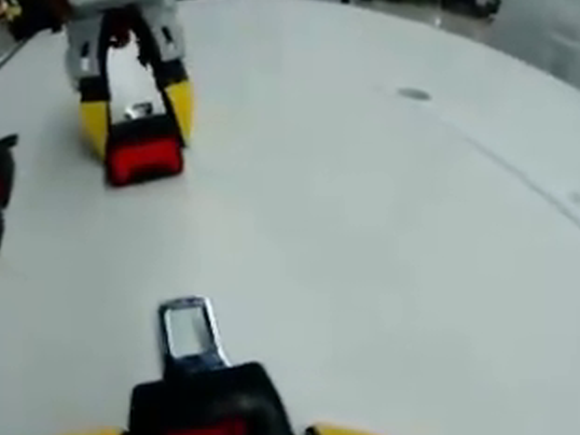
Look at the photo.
Operator: Could you estimate how far the surface at (6, 398) is from the camera? Use cm. Round it.
Robot: 12
Operator: I wonder if the surface at (179, 325) is further away from the camera than the surface at (407, 60). Return a boolean.
Robot: False
Operator: Is the surface at (442, 101) more than 18 centimetres from where the picture was taken? Return a boolean.
Robot: True
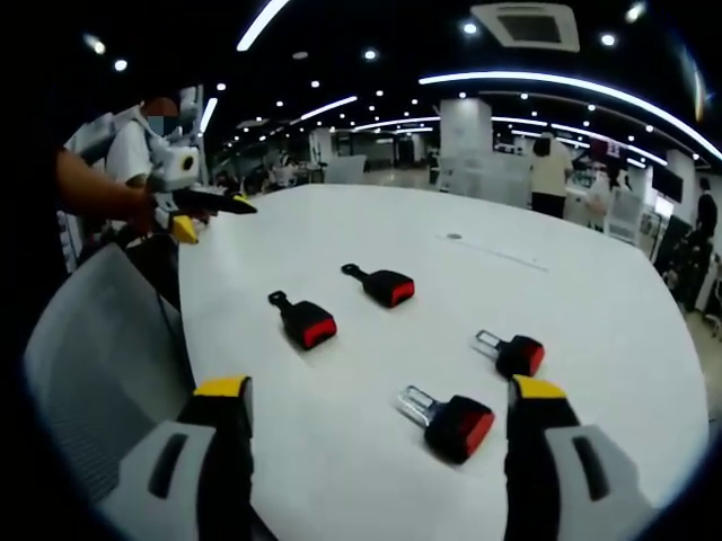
Operator: Could you estimate how far the surface at (373, 451) is from the camera? Use cm. Round it.
Robot: 16
Operator: I wonder if the surface at (301, 193) is further away from the camera than the surface at (385, 473). Return a boolean.
Robot: True
Operator: Is the surface at (337, 143) more than 300 centimetres from where the picture was taken? Return a boolean.
Robot: True
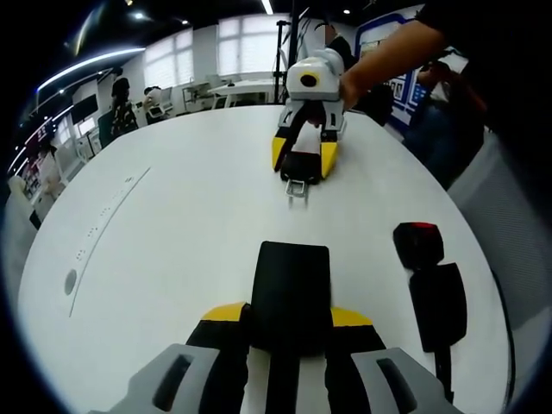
Operator: Could you estimate how far the surface at (153, 210) is from the camera? Use cm. Round it.
Robot: 19
Operator: I wonder if the surface at (195, 321) is further away from the camera than the surface at (229, 76). Return a boolean.
Robot: False
Operator: Is the surface at (299, 140) more than 50 centimetres from where the picture was taken? Return a boolean.
Robot: False
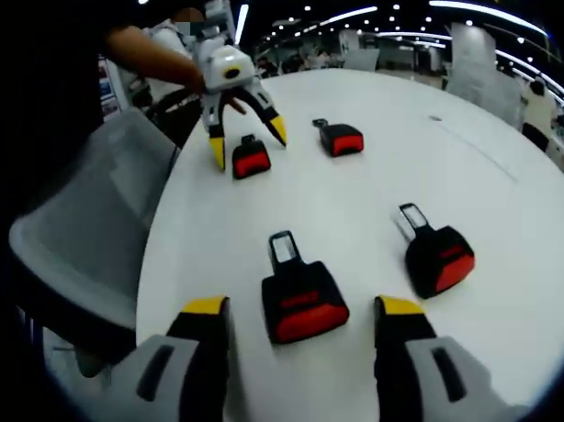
Operator: Could you estimate how far the surface at (273, 175) is from the camera? Use cm. Round it.
Robot: 25
Operator: I wonder if the surface at (398, 258) is further away from the camera than the surface at (341, 329). Return a boolean.
Robot: True
Operator: Is the surface at (267, 246) more than 40 centimetres from where the picture was taken? Return a boolean.
Robot: False
